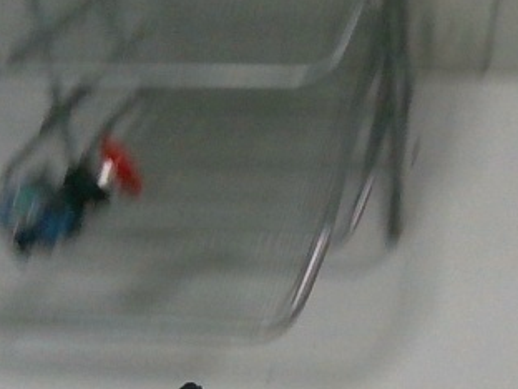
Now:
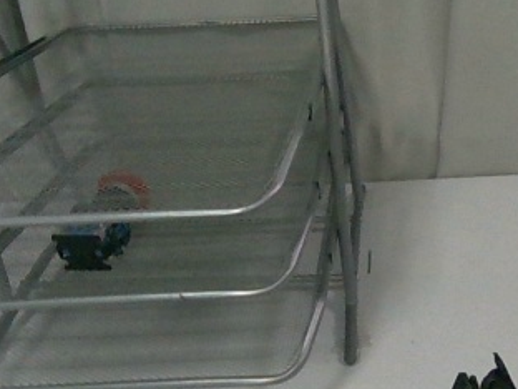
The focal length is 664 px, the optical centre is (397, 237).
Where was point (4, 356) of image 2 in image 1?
hidden
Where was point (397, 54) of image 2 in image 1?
out of view
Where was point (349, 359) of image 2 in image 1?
[394, 236]
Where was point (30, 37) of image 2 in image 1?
out of view
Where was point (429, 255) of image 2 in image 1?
[475, 146]
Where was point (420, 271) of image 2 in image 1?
[466, 161]
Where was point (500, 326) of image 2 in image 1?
out of view
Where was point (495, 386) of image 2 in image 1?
on the gripper
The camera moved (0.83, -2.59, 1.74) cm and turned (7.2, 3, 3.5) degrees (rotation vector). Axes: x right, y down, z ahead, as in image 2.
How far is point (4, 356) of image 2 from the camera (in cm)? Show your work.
In image 1: hidden, so can't triangulate
Depth ~ 51.7 cm
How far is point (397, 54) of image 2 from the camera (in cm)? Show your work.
In image 1: out of view, so can't triangulate
Depth ~ 65.4 cm
